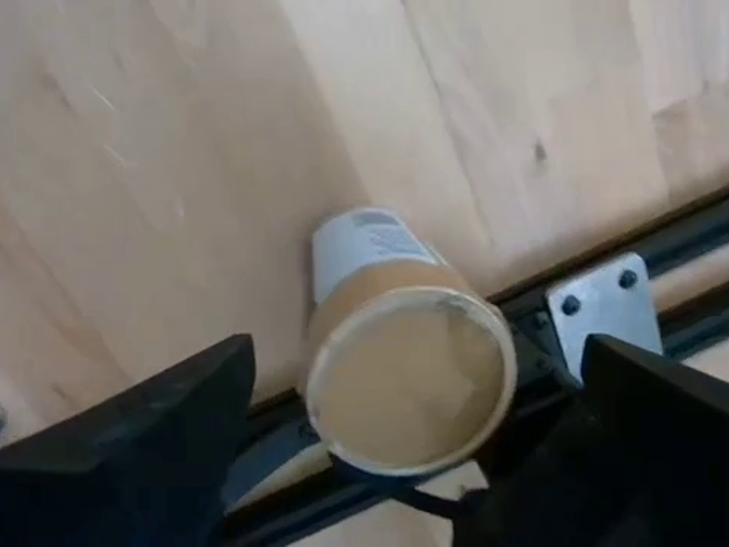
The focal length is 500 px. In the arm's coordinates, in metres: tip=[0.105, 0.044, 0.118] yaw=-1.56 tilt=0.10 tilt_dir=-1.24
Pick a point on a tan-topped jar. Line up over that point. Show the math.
Tan-topped jar: at (409, 373)
Spot straight below the gripper: (415, 322)
Error right in the image ≈ -0.001 m
Error up in the image ≈ -0.015 m
Image right, in the arm's axes = (cos(yaw), sin(yaw)) = (cos(-1.56), sin(-1.56)) = (0.011, -1.000)
Image up, in the arm's axes = (-sin(yaw), cos(yaw)) = (1.000, 0.011)
Move = error right × image right + error up × image up = -0.001 × (0.011, -1.000) + (-0.015) × (1.000, 0.011) = (-0.015, 0.001) m
Target = tip + move = (0.105, 0.044) + (-0.015, 0.001) = (0.090, 0.045) m
Length of the move = √((-0.015)² + 0.001²) = 0.015 m
Lined up to begin with (within 0.02 m)? 0.015 < 0.02, so yes
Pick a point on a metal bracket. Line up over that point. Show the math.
Metal bracket: at (602, 304)
Spot straight below the gripper: (415, 322)
Error right in the image ≈ 0.106 m
Error up in the image ≈ -0.036 m, after correcting for the viewing angle (in raw pixels, the point is above the landing spot)
Image right, in the arm's axes = (cos(yaw), sin(yaw)) = (cos(-1.56), sin(-1.56)) = (0.011, -1.000)
Image up, in the arm's axes = (-sin(yaw), cos(yaw)) = (1.000, 0.011)
Move = error right × image right + error up × image up = 0.106 × (0.011, -1.000) + (-0.036) × (1.000, 0.011) = (-0.035, -0.106) m
Target = tip + move = (0.105, 0.044) + (-0.035, -0.106) = (0.070, -0.062) m
Length of the move = √((-0.035)² + (-0.106)²) = 0.112 m
Lined up to begin with (within 0.02 m)? 0.112 ≥ 0.02, so no
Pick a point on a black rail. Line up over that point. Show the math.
Black rail: at (710, 228)
Spot straight below the gripper: (415, 322)
Error right in the image ≈ 0.161 m
Error up in the image ≈ -0.003 m
Image right, in the arm's axes = (cos(yaw), sin(yaw)) = (cos(-1.56), sin(-1.56)) = (0.011, -1.000)
Image up, in the arm's axes = (-sin(yaw), cos(yaw)) = (1.000, 0.011)
Move = error right × image right + error up × image up = 0.161 × (0.011, -1.000) + (-0.003) × (1.000, 0.011) = (-0.001, -0.161) m
Target = tip + move = (0.105, 0.044) + (-0.001, -0.161) = (0.104, -0.117) m
Length of the move = √((-0.001)² + (-0.161)²) = 0.161 m
Lined up to begin with (within 0.02 m)? 0.161 ≥ 0.02, so no
